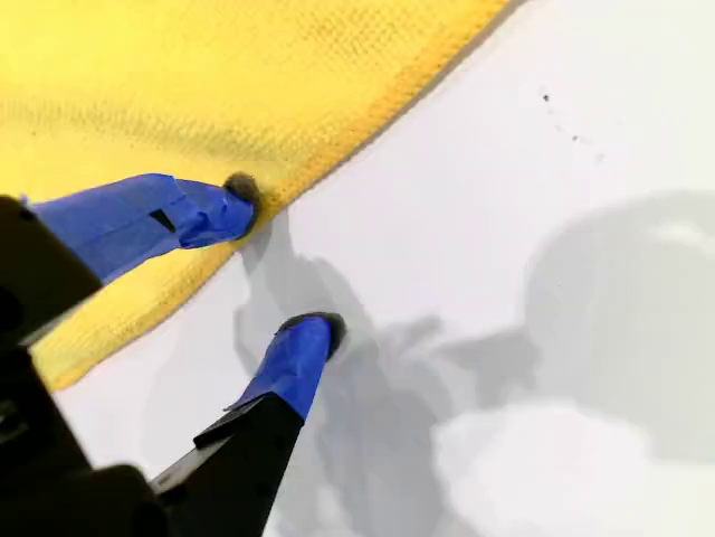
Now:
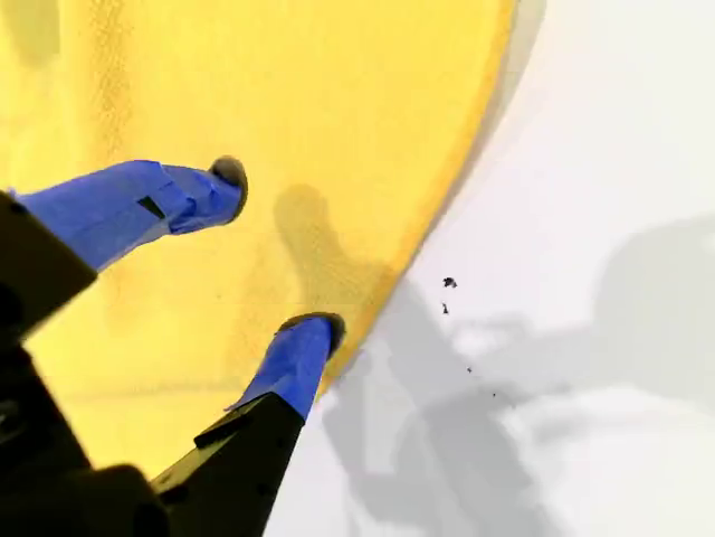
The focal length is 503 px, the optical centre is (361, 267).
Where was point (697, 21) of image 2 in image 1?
out of view
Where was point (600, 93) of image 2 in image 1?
out of view
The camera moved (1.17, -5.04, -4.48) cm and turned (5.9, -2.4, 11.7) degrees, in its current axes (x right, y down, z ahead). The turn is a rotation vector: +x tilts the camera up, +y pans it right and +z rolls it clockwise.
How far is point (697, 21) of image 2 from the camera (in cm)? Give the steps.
In image 1: out of view, so can't triangulate
Estimated depth ≈ 11.6 cm
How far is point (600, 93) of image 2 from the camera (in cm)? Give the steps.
In image 1: out of view, so can't triangulate
Estimated depth ≈ 12.5 cm
